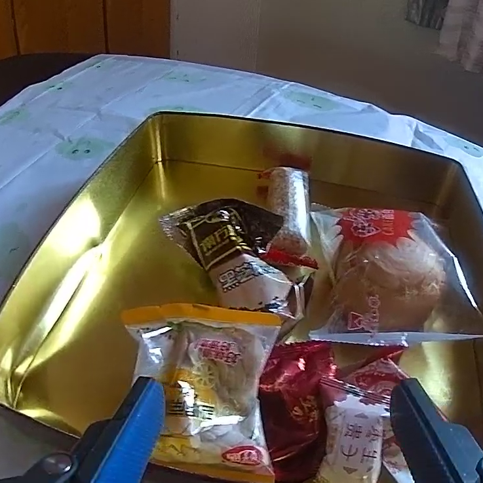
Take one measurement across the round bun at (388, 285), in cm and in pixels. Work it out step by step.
Actual size ≈ 5.2 cm
Opposite edges: (388, 242), (390, 331)
Size in the image = √((390 − 388)² + (331 − 242)²) = 89 px
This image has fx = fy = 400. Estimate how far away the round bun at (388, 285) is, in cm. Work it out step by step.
Distance = focal length × actual size ÷ size in the image = 400 × 5.2 ÷ 89 = 23.4 cm
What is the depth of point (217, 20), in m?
1.39
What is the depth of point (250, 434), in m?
0.17
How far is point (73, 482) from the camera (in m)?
0.07
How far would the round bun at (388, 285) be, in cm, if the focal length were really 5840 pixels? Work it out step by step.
Distance = focal length × actual size ÷ size in the image = 5840 × 5.2 ÷ 89 = 341.2 cm
